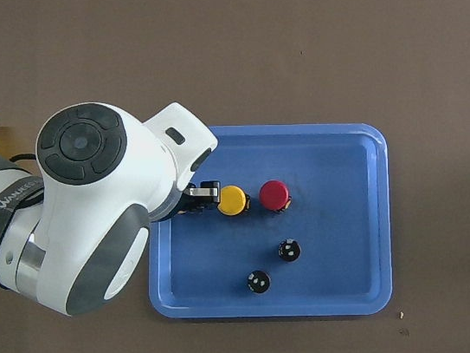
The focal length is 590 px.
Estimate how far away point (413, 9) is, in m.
0.885
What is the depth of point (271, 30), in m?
0.882
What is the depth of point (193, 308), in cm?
81.2
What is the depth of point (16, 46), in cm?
87.9
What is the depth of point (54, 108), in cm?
87.3
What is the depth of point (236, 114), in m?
0.872
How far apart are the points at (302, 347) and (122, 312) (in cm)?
25.9
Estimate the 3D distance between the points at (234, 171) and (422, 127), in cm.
28.3
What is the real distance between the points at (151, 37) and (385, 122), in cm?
36.8
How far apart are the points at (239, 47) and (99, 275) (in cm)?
48.9
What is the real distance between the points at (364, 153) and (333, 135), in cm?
5.2
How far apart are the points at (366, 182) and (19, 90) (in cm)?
52.7
